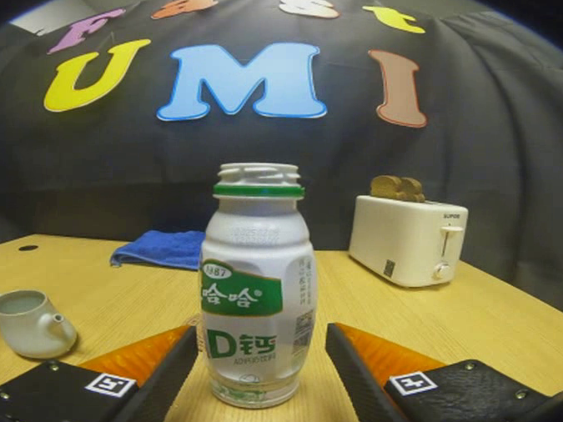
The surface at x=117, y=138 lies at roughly 565 mm from the camera.
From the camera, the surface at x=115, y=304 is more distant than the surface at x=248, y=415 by 149 mm.
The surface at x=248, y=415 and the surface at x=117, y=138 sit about 679 mm from each other.
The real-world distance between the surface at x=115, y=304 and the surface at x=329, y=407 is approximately 278 mm.
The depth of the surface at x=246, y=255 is 107 mm.
